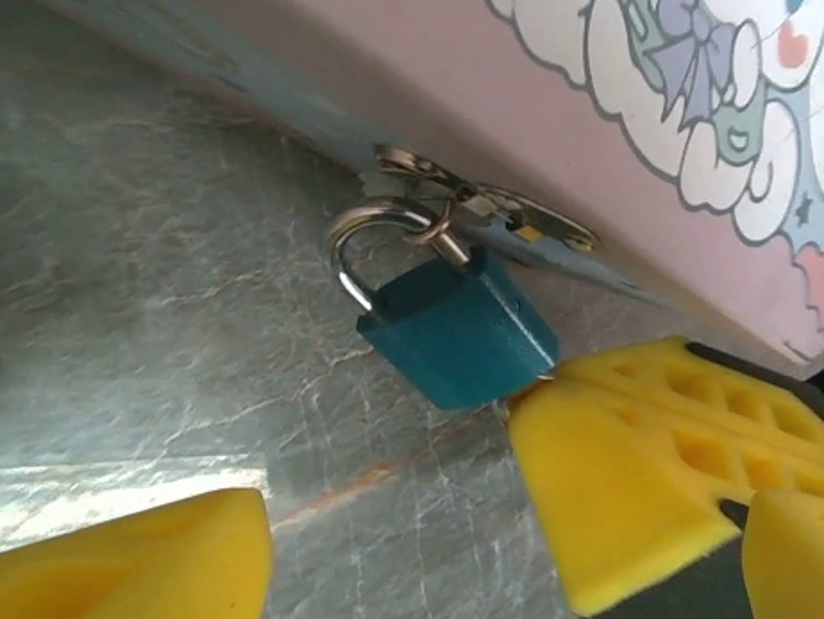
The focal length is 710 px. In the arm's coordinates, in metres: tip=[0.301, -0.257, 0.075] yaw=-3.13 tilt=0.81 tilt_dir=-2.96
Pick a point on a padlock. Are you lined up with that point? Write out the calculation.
Padlock: pixel (447, 322)
Where the gripper would land if lowered straight down: (266, 368)
Gap right in the image ≈ 0.012 m
Gap up in the image ≈ 0.018 m
Image right, in the arm's axes = (cos(yaw), sin(yaw)) = (cos(-3.13), sin(-3.13)) = (-1.000, -0.012)
Image up, in the arm's axes = (-sin(yaw), cos(yaw)) = (0.012, -1.000)
Move = gap right × image right + gap up × image up = 0.012 × (-1.000, -0.012) + 0.018 × (0.012, -1.000) = (-0.012, -0.018) m
Target = tip + move = (0.301, -0.257) + (-0.012, -0.018) = (0.289, -0.275) m
Distance to move = √((-0.012)² + (-0.018)²) = 0.022 m
Lined up (within 0.02 m)? 0.022 ≥ 0.02, so no
